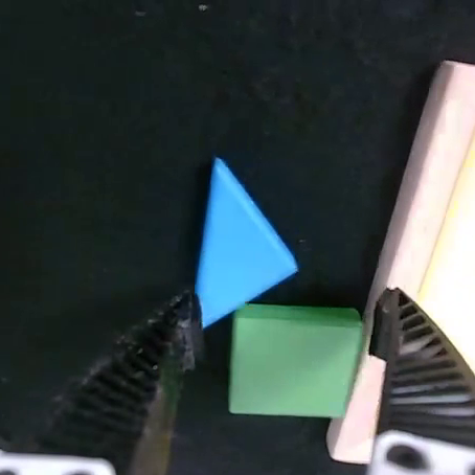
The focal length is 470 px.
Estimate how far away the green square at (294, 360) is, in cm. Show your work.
True size ≈ 3.6 cm
Edges: (231, 358), (357, 363)
Size in pixels = √((357 − 231)² + (363 − 358)²) = 126 px
Depth = focal length × true size / size in pixels = 470 × 3.6 / 126 = 13.4 cm
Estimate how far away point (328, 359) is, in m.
0.136
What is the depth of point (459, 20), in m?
0.107
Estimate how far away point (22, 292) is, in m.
0.133
